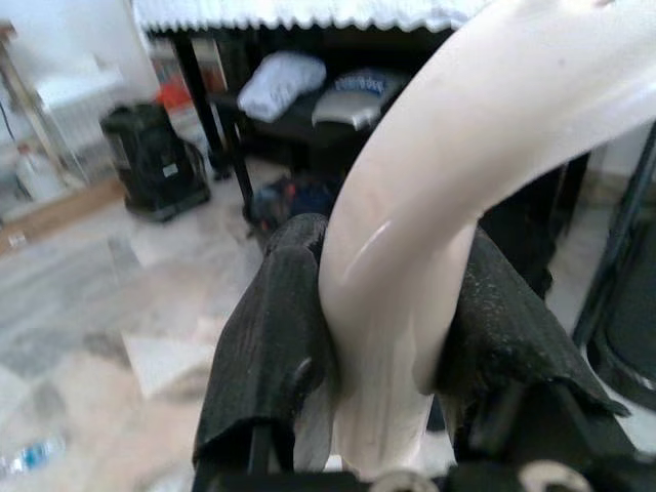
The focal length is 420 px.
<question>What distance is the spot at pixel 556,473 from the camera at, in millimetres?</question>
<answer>83mm</answer>
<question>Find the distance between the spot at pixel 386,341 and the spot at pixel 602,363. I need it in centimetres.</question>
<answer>60.5cm</answer>
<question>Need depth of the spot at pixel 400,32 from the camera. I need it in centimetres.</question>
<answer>88.5cm</answer>
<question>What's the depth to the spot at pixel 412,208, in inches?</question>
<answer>3.3in</answer>
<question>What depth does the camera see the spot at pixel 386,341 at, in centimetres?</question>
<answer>6.5cm</answer>
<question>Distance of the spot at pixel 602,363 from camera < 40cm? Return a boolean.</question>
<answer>false</answer>
